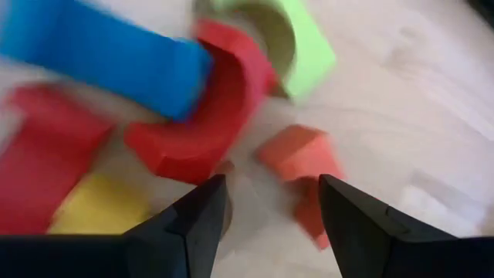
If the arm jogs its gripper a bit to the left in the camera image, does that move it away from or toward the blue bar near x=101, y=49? Toward
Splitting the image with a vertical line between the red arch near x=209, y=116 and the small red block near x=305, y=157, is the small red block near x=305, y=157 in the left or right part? Right
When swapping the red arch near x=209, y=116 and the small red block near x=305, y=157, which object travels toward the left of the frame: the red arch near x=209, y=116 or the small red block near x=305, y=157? The small red block
